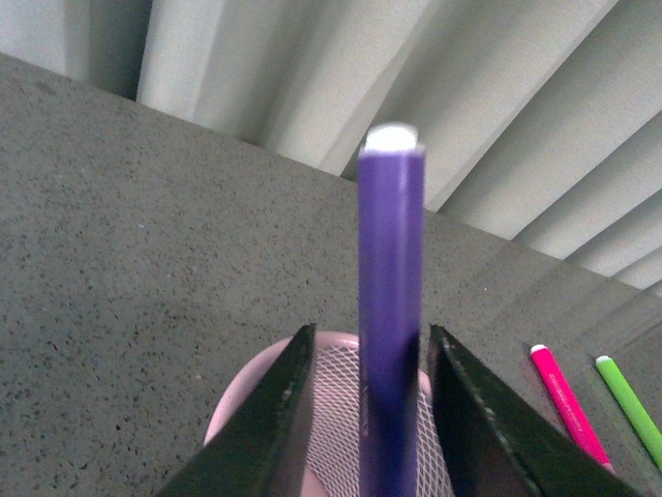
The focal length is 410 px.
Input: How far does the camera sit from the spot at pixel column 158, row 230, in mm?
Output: 262 mm
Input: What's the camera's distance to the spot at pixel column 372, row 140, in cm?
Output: 9.0 cm
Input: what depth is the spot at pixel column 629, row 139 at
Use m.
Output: 0.447 m
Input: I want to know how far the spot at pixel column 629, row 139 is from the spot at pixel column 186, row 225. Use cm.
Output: 46.8 cm
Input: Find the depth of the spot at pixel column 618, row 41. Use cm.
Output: 37.3 cm
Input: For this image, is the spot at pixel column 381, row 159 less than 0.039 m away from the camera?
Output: no
